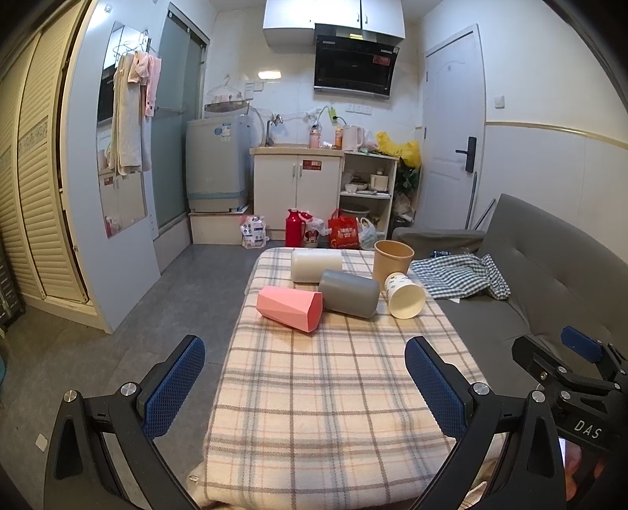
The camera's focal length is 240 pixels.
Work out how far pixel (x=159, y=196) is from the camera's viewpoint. About 57.1 inches.
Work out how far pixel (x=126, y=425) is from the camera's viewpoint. About 1.8 inches.
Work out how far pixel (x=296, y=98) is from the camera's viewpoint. About 73.7 inches.
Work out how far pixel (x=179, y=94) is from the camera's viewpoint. About 53.6 inches.
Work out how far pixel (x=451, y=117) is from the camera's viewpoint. About 52.8 inches.
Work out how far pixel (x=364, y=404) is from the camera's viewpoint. About 10.4 inches.
